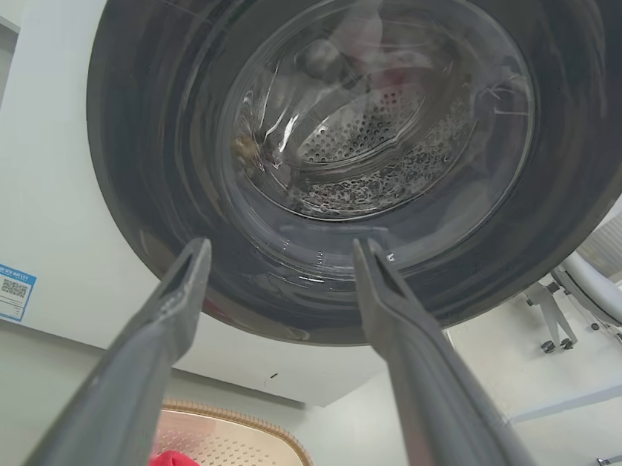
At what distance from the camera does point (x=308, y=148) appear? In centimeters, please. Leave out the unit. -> 40.4
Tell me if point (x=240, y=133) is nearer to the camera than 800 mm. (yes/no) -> yes
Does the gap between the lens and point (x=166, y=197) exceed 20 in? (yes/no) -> no
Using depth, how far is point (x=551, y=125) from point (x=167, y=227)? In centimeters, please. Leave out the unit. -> 39.2
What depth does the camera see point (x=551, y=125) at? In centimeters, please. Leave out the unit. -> 35.3
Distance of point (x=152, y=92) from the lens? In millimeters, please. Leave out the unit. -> 295
